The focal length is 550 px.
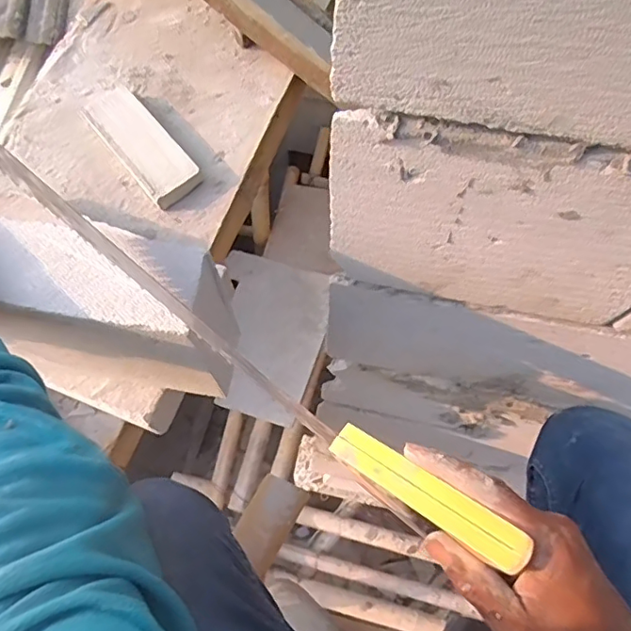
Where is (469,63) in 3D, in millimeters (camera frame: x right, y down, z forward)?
(75, -122, 266)

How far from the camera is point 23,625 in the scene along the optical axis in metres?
0.214

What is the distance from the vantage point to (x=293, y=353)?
2441mm

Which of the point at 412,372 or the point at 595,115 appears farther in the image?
the point at 412,372

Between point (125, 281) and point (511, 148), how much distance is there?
285mm

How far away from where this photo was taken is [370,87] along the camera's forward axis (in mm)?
289

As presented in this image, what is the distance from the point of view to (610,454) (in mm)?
489

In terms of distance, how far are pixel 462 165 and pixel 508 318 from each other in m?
0.213

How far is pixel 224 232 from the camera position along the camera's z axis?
746 mm

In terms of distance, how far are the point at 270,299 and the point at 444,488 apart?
2218 millimetres

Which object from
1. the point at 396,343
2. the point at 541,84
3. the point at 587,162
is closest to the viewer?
the point at 541,84

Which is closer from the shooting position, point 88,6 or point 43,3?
point 88,6

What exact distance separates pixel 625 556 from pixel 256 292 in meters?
2.094

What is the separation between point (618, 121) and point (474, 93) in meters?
0.075

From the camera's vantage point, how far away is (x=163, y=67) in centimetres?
82.0

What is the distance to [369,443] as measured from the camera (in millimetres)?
322

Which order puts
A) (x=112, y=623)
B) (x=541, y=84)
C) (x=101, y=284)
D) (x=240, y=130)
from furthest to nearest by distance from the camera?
1. (x=240, y=130)
2. (x=101, y=284)
3. (x=541, y=84)
4. (x=112, y=623)

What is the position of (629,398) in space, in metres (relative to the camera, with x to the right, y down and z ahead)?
(0.346, 0.092, 0.603)

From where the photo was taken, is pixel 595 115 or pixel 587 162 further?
pixel 587 162

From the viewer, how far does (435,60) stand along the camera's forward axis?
0.268m

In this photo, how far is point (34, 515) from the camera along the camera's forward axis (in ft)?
0.869

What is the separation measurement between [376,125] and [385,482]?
204 mm

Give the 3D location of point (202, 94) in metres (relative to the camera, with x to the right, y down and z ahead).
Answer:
(-0.167, -0.326, 0.807)
